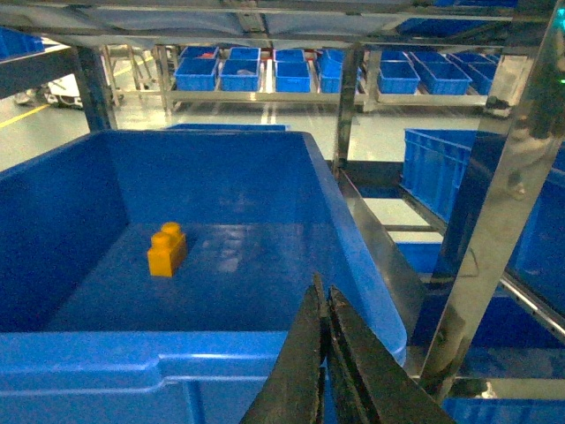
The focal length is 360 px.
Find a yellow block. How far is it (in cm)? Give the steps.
Location: (166, 250)
Edges: (167, 223), (167, 276)
Size in pixels = 276 − 223 = 53 px
Physical size ≈ 7.8 cm
Distance = focal length × physical size / size in pixels = 360 × 7.8 / 53 = 53.0 cm
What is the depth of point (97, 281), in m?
0.50
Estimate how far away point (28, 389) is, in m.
0.15
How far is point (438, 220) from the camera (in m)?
0.81
